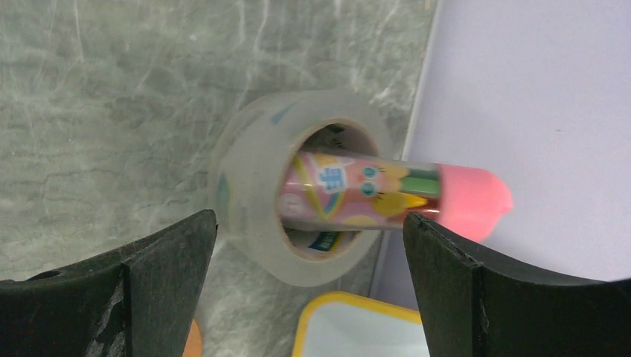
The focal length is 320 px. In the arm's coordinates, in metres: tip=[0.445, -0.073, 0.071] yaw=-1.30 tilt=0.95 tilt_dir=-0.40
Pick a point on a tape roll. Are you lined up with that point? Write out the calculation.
Tape roll: pixel (323, 117)
Going straight down, the gripper lands at: (283, 208)
Offset right in the picture: about 0.022 m
Offset up in the picture: about 0.046 m
Picture right, in the arm's axes = (cos(yaw), sin(yaw)) = (cos(-1.30), sin(-1.30)) = (0.267, -0.964)
Picture up, in the arm's axes = (-sin(yaw), cos(yaw)) = (0.964, 0.267)
Move = offset right * picture right + offset up * picture up = 0.022 * (0.267, -0.964) + 0.046 * (0.964, 0.267) = (0.050, -0.009) m
Goal = tip + move = (0.445, -0.073) + (0.050, -0.009) = (0.495, -0.082) m
Length of the move = sqrt(0.050^2 + (-0.009)^2) = 0.051 m
Lined up (within 0.02 m)? 0.051 >= 0.02, so no
